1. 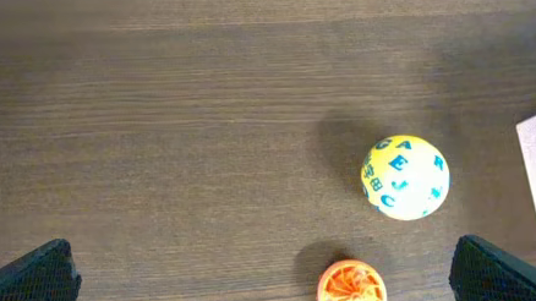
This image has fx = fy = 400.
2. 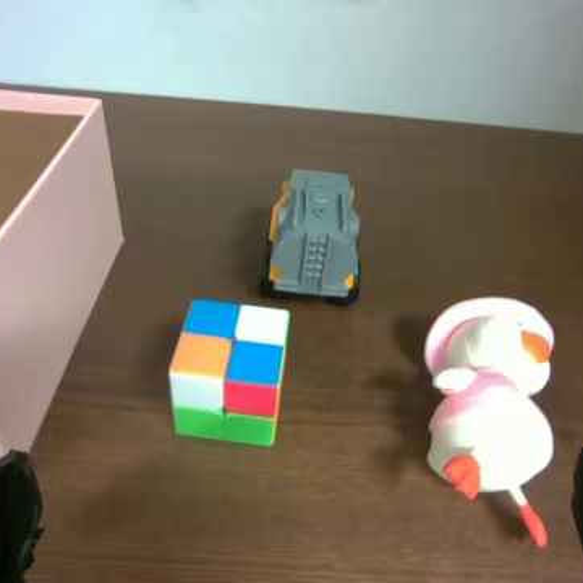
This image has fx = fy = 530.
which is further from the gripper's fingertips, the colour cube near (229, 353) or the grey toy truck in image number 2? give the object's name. the grey toy truck
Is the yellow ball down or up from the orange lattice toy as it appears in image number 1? up
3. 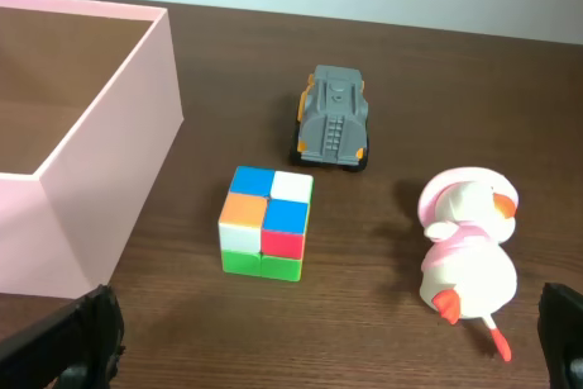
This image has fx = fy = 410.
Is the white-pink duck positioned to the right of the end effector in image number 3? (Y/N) Y
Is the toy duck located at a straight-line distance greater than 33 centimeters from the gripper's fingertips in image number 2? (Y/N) N
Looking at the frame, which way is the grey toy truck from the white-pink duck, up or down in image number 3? up
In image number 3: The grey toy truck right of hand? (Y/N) Y
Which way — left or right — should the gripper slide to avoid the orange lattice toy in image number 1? left
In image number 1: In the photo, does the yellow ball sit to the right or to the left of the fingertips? right
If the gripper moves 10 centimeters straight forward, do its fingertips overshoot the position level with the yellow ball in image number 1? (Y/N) N
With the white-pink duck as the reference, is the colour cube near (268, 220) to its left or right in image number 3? left
